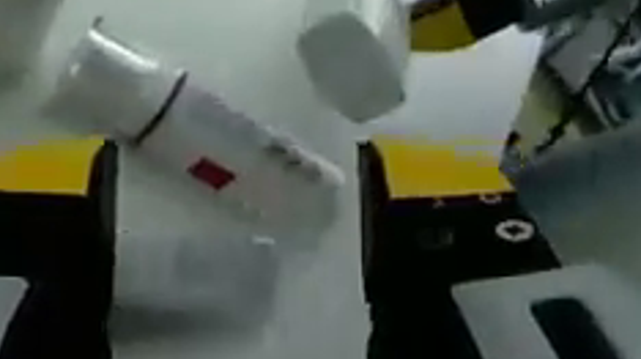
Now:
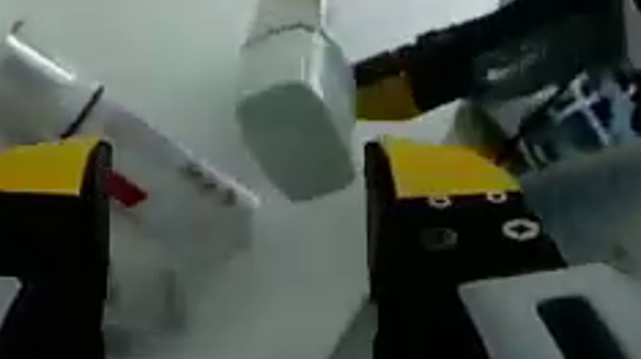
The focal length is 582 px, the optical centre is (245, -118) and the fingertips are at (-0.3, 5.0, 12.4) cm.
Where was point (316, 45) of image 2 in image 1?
out of view
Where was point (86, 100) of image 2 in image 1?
[170, 87]
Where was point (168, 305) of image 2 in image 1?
[260, 283]
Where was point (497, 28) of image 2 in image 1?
out of view
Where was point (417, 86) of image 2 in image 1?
[470, 14]
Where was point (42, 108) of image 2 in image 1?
[124, 99]
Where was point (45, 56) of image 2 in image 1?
[127, 47]
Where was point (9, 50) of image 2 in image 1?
[91, 45]
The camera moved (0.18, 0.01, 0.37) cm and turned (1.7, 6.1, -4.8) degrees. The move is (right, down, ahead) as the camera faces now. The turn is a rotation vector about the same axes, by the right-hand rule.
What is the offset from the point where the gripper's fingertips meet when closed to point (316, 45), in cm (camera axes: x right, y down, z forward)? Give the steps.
Match in image 1: out of view, so can't triangulate
Depth ≈ 16.1 cm
Right of the camera ≈ 2.0 cm
Down from the camera ≈ 4.7 cm
From the fingertips = (right, down, depth) - fingertips = (2.0, 4.7, 16.1) - (-0.3, 5.0, 12.4) = (2.3, -0.3, 3.7) cm
Between the fingers? no
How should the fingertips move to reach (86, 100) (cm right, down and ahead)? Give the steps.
Match in image 1: (170, 87)
Lens distortion: too large to triangulate
Depth ≈ 19.4 cm
Right of the camera ≈ -5.8 cm
Down from the camera ≈ 7.8 cm
From the fingertips = (right, down, depth) - fingertips = (-5.8, 7.8, 19.4) - (-0.3, 5.0, 12.4) = (-5.5, 2.8, 7.0) cm
Between the fingers? no
